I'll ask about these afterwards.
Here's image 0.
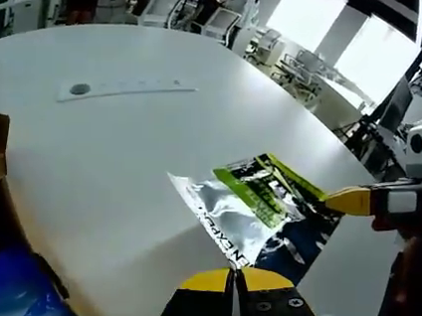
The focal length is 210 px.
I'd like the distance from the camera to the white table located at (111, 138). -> around 267 millimetres
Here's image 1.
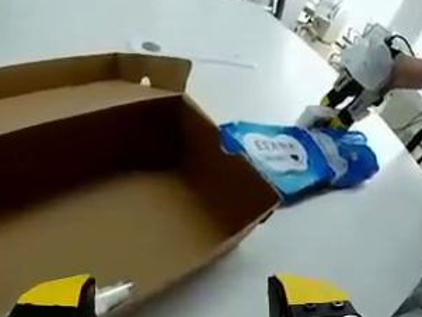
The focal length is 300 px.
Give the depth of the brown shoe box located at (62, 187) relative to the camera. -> around 273 millimetres
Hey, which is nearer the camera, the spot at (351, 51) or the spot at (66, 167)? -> the spot at (66, 167)
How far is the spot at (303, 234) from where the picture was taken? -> around 367 millimetres
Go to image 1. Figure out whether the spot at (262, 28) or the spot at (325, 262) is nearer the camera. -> the spot at (325, 262)
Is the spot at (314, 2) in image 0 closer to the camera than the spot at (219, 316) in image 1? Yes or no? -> no
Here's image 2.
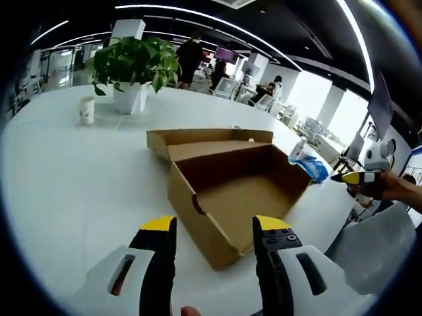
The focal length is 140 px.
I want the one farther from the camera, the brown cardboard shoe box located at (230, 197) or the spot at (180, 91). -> the spot at (180, 91)
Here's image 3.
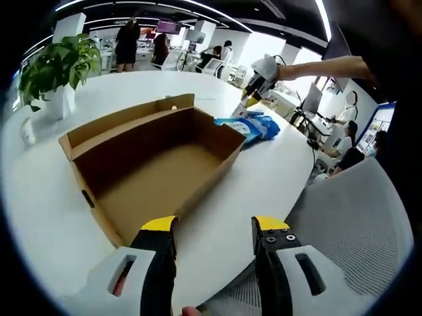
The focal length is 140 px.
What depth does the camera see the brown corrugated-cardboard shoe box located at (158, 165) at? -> around 273 millimetres
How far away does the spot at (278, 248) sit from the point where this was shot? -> around 63 millimetres
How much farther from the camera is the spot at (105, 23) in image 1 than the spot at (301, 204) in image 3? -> 223 millimetres
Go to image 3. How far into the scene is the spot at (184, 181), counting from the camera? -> around 266 millimetres
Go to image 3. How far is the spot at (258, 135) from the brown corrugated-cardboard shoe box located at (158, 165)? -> around 334 millimetres
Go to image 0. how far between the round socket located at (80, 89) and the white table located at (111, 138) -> around 153 millimetres
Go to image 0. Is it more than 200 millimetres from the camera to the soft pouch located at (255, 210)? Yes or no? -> no
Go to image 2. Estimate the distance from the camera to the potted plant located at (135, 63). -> around 295 millimetres
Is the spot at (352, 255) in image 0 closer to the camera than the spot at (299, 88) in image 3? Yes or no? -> yes
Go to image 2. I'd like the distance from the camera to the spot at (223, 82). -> around 2454 millimetres
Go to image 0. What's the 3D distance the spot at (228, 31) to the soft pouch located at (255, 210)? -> around 3297 millimetres
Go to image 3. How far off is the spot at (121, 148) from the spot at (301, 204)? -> around 460 millimetres
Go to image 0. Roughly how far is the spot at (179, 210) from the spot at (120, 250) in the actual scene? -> around 83 millimetres
